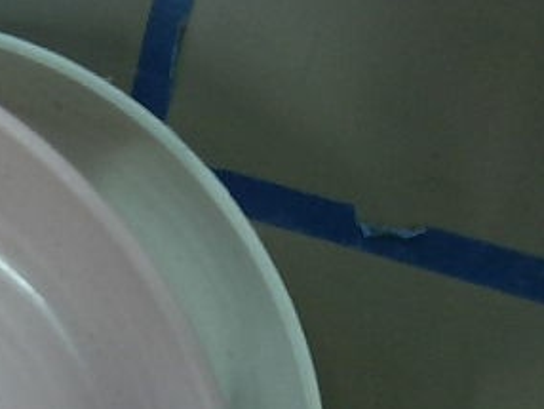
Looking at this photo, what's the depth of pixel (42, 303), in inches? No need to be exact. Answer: 7in
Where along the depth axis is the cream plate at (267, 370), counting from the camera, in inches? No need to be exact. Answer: 8in
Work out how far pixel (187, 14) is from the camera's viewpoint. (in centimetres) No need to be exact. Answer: 21cm
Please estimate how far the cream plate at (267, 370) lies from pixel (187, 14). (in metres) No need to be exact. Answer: 0.08m
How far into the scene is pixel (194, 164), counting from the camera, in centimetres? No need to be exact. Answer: 18cm
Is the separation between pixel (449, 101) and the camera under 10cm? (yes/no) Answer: No
